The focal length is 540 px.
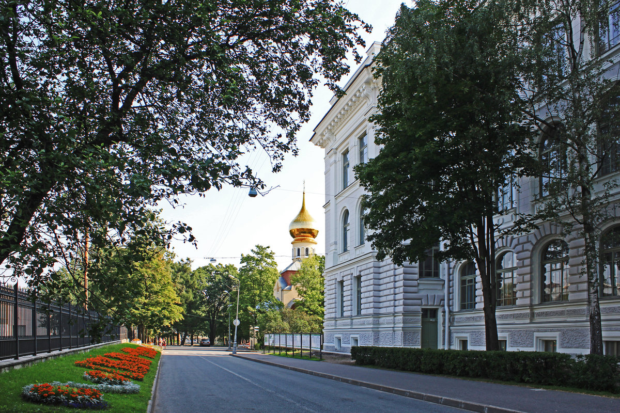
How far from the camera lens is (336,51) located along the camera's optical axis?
37.6 feet

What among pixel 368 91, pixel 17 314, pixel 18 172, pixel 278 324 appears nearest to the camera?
pixel 18 172

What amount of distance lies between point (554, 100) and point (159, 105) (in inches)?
464

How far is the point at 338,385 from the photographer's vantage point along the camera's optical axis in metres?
17.2

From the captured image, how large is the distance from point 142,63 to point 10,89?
7.58 ft

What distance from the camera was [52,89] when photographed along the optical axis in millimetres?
8430

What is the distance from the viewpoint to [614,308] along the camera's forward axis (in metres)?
16.9

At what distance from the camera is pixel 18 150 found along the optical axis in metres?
7.75

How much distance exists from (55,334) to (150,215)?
39.4 feet

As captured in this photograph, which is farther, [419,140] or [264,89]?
[419,140]

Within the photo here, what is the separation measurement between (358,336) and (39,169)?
1200 inches

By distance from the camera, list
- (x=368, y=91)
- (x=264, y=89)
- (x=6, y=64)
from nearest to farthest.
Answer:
1. (x=6, y=64)
2. (x=264, y=89)
3. (x=368, y=91)

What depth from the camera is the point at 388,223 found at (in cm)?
2058

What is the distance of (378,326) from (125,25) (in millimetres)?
27475

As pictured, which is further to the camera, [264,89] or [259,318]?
[259,318]

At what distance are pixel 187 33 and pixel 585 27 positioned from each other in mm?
12204

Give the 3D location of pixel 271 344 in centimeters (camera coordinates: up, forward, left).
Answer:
(-1373, 5338, 384)

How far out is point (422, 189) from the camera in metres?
19.2

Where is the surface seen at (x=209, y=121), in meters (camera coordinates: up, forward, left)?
(1.60, 10.07, 1.89)

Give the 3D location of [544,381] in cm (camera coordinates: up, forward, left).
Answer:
(-481, 1473, -646)

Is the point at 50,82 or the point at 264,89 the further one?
the point at 264,89

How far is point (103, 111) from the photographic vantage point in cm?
859

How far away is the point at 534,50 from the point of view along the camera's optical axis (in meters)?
15.8
